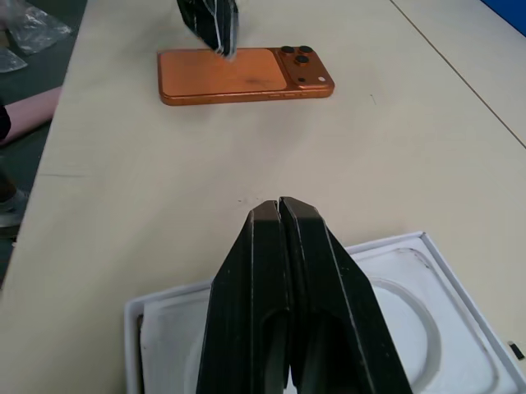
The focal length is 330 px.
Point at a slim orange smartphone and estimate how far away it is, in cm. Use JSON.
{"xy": [249, 74], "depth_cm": 29.5}
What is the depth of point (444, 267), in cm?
19.6
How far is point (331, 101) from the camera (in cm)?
30.4
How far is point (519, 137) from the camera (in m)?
0.305
